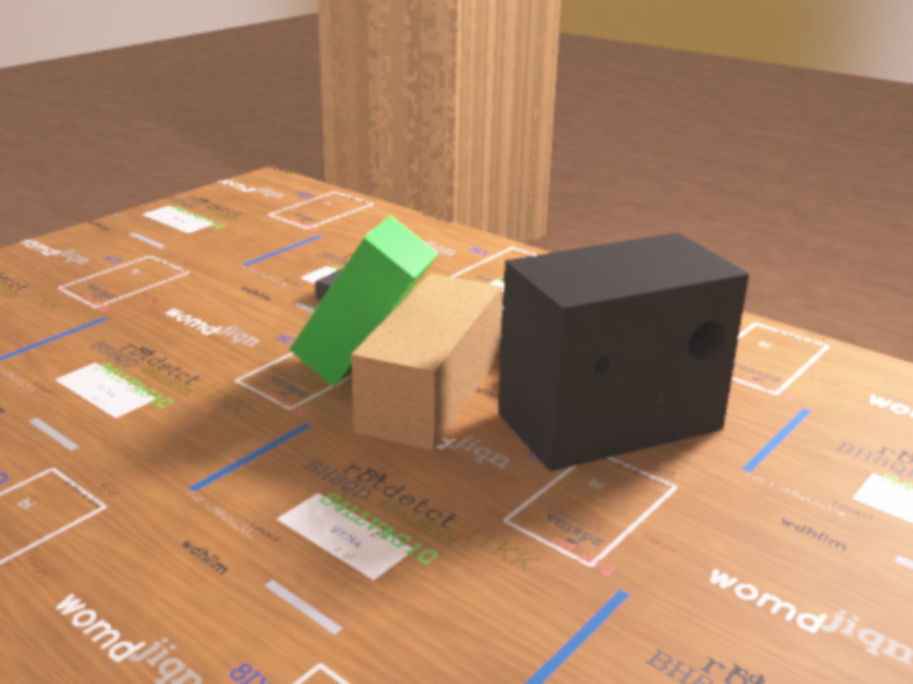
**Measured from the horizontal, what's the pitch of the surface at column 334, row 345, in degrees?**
90

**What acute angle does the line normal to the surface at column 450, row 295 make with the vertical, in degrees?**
0

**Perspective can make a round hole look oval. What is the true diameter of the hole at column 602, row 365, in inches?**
0.4

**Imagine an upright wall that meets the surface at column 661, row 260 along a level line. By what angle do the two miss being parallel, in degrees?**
90

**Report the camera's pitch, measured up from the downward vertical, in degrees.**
62

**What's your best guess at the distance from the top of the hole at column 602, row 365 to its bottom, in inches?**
0.2

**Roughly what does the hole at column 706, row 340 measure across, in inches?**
1.0

